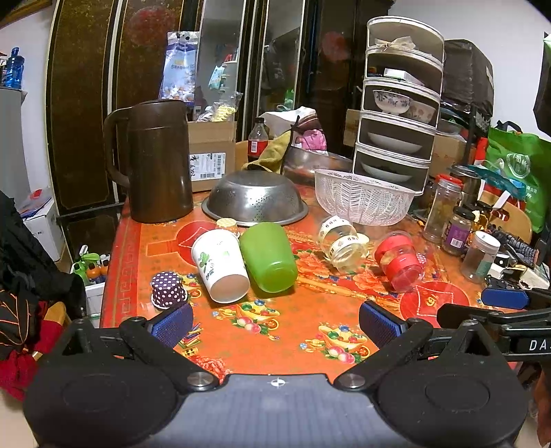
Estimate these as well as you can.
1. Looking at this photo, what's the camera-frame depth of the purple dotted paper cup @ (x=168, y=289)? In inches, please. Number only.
11.7
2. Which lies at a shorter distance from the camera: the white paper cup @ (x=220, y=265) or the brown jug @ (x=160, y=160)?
white paper cup
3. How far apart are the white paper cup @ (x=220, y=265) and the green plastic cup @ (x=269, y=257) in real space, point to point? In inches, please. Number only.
2.6
